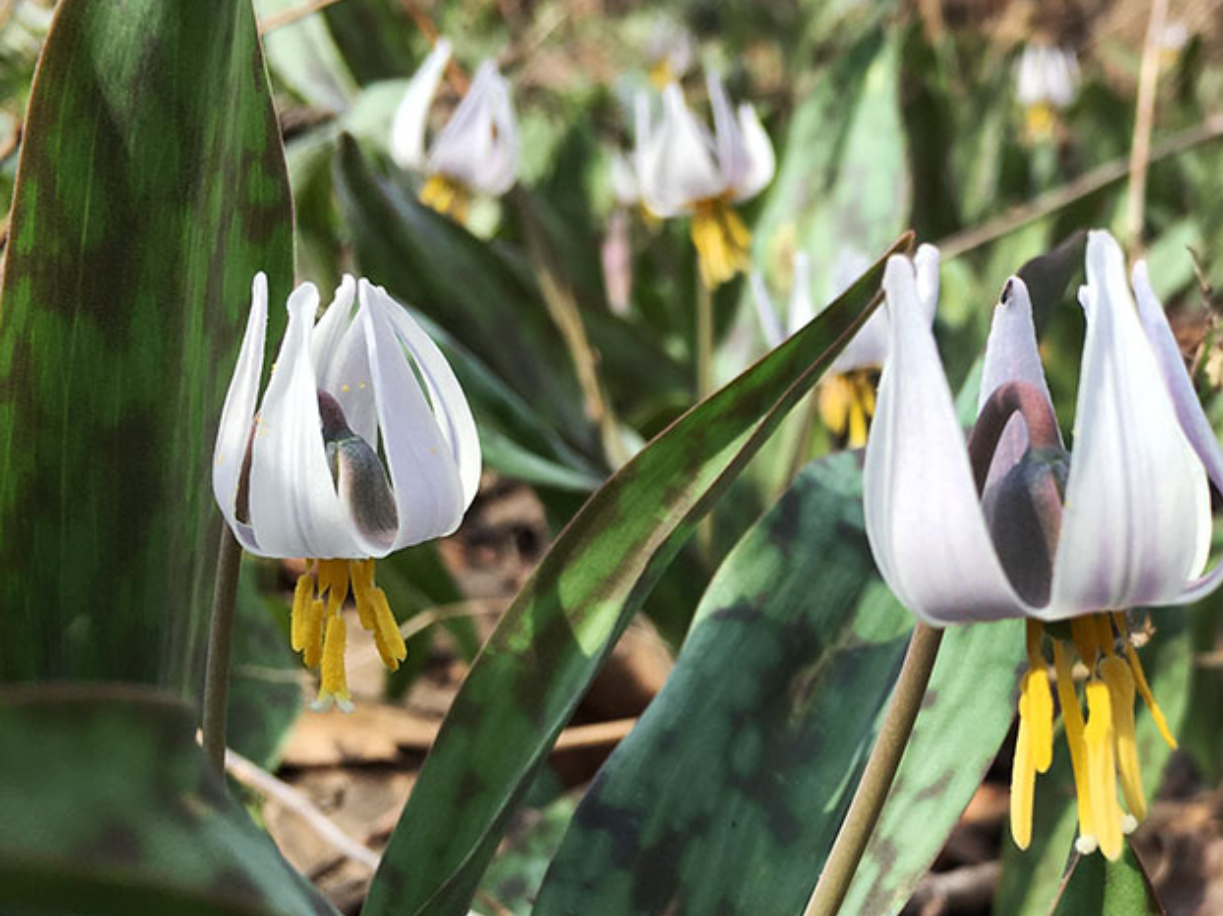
- what is distance of the pale lavender petal at [927, 480] to the camera
1) 31.8 centimeters
2) 10.4 centimeters
3) 15.1 centimeters
4) 21.9 centimeters
- 4) 21.9 centimeters
- Out of the slender flower stem at [221, 645] and the curved white petal at [1123, 464], which one is the farther away?
1) the slender flower stem
2) the curved white petal
- 1) the slender flower stem
- Give me the depth of the yellow stamen cluster at [1084, 728].
1) 7.3 centimeters
2) 13.5 centimeters
3) 24.8 centimeters
4) 45.7 centimeters
- 3) 24.8 centimeters
- Give me the depth of the broad lance-shaped leaf at [567, 655].
1) 14.0 centimeters
2) 27.3 centimeters
3) 7.2 centimeters
- 2) 27.3 centimeters
- How far is the spot at [626, 844] from where the picture was taken?
1) 5.2 centimeters
2) 9.1 centimeters
3) 27.4 centimeters
4) 15.7 centimeters
- 3) 27.4 centimeters
- Does the gap between the lens and the spot at [431, 455] exceed 40 centimeters?
1) No
2) Yes
- 1) No
